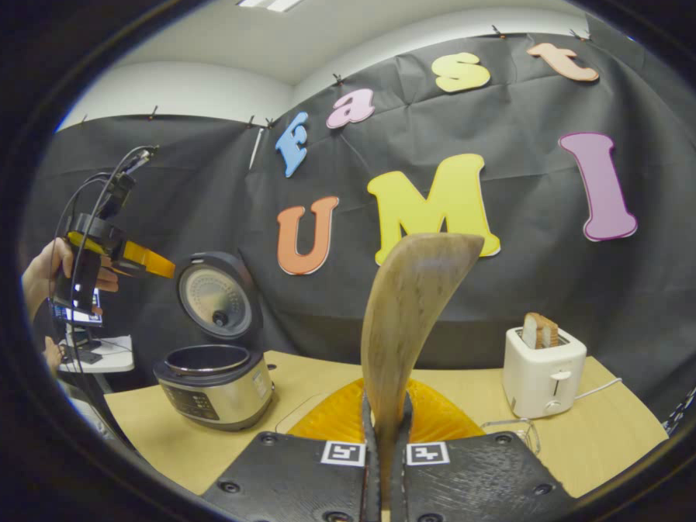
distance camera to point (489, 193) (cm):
52.8
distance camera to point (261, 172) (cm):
118.5
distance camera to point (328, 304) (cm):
81.1
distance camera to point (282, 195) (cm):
105.0
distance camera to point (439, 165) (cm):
62.3
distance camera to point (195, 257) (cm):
40.7
